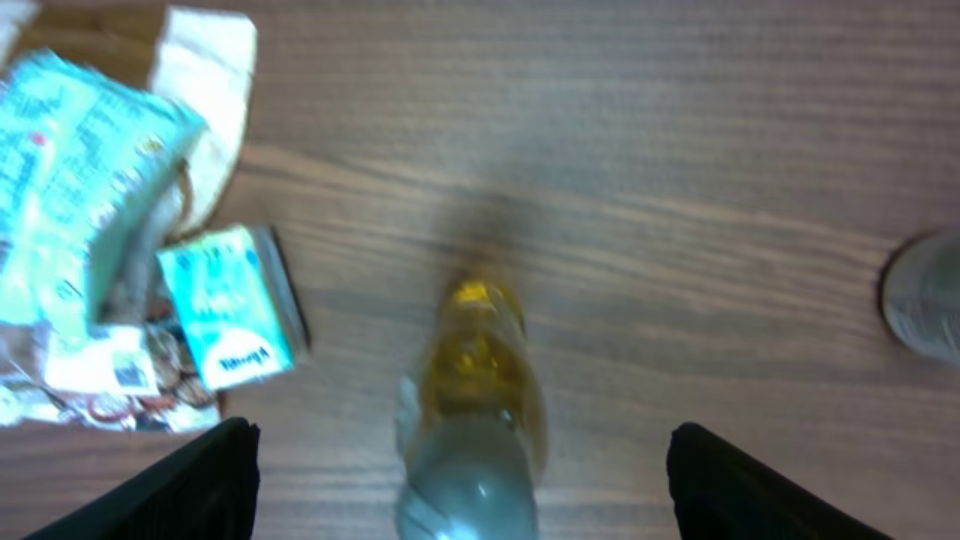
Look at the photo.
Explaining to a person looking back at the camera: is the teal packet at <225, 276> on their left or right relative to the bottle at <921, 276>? right
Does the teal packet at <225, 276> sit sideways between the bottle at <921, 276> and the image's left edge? yes
